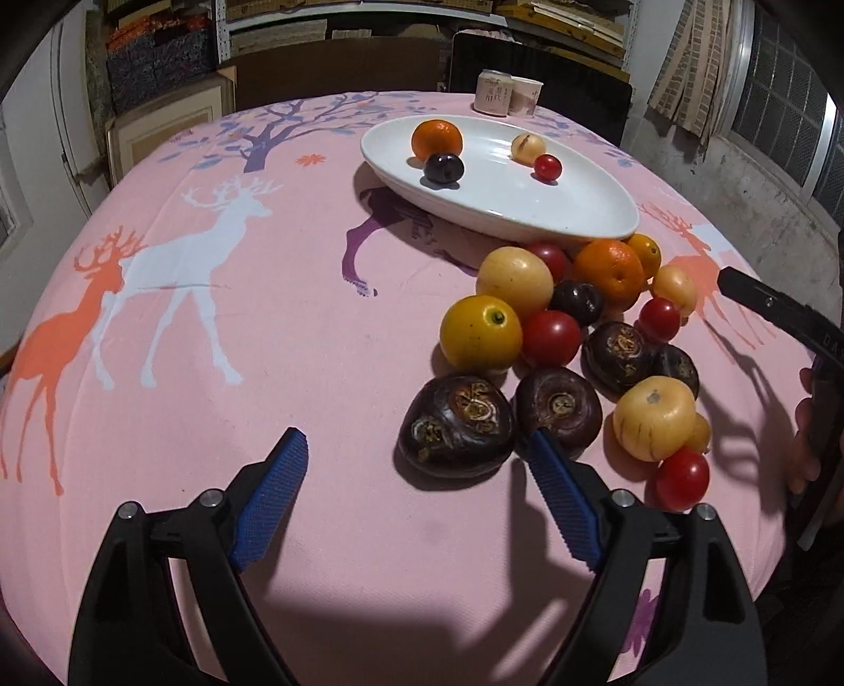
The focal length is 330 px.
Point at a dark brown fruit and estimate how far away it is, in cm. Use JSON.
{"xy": [458, 429], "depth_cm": 11.0}
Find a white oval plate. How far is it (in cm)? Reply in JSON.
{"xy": [496, 198], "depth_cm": 24.3}
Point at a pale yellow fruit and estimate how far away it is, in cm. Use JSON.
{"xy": [654, 415], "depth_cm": 10.9}
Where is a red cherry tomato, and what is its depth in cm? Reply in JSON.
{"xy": [552, 334], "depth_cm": 13.9}
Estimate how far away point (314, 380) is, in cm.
14.1
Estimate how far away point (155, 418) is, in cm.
11.4
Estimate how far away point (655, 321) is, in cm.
16.1
